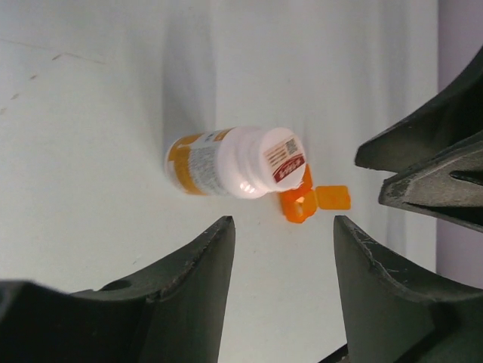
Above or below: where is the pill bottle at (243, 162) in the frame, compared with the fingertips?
Above.

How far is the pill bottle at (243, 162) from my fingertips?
About 6.1 centimeters.

